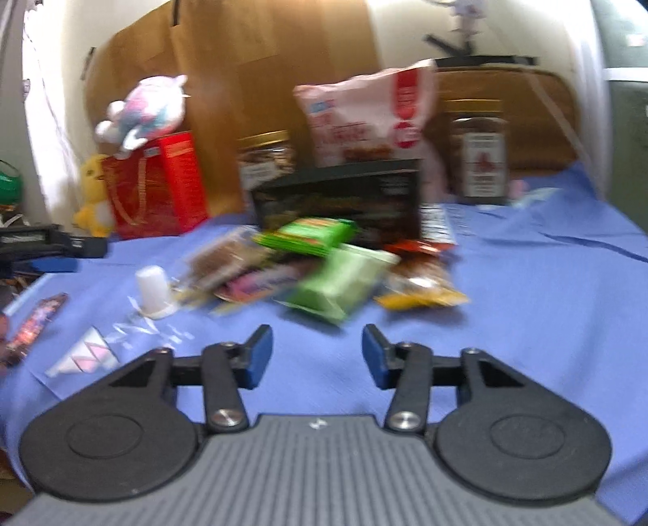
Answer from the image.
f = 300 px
<question>Tell me the distance from the camera to point (214, 474). I need it in cm.</question>
<answer>4.0 cm.</answer>
<question>How far away from the viewer does point (557, 204) sit (cm)?</question>
<answer>31.1 cm.</answer>
<question>How far off is point (539, 380) from whoever took this picture (cm)?</question>
<answer>13.5 cm.</answer>
<question>How far away from the viewer does point (379, 124) sit (cm)?</question>
<answer>41.6 cm.</answer>
<question>Which is the more faraway one, point (386, 63) or point (162, 280)?</question>
<answer>Point (386, 63).</answer>
<question>Is point (222, 441) out past 2.1 cm from the camera?</question>
<answer>Yes.</answer>
